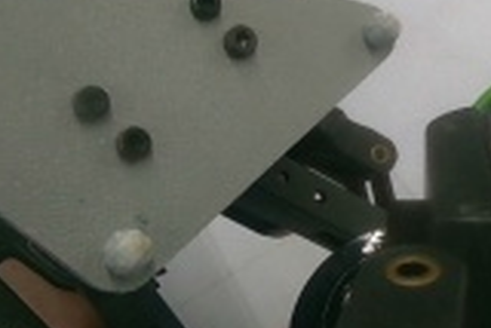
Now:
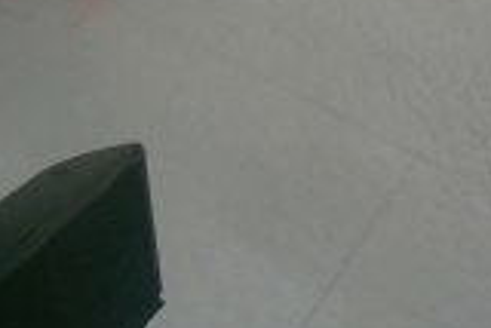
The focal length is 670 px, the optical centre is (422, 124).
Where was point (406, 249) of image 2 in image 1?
out of view
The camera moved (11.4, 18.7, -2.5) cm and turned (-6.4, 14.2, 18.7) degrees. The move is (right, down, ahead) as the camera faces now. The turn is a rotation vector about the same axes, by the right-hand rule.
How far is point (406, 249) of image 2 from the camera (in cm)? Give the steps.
In image 1: out of view, so can't triangulate
Depth by eye ≈ 19.2 cm
